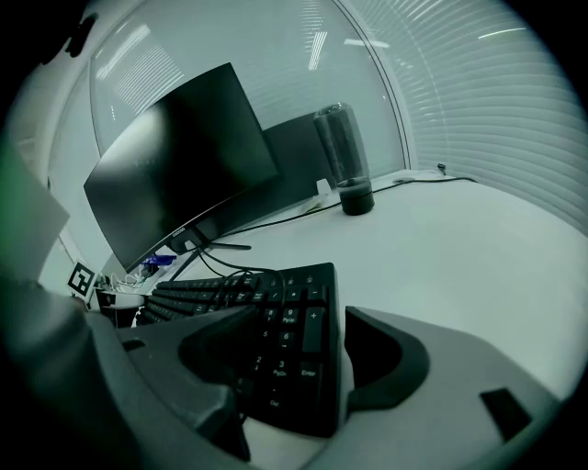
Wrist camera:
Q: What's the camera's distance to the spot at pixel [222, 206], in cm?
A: ~31.4 centimetres
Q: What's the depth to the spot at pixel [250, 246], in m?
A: ~0.322 metres
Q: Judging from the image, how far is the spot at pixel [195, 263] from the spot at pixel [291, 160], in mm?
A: ~435 millimetres
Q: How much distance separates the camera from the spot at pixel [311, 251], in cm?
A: ~22.7 centimetres
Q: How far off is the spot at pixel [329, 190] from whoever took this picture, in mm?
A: ~432 millimetres
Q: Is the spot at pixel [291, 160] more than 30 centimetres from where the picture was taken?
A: yep
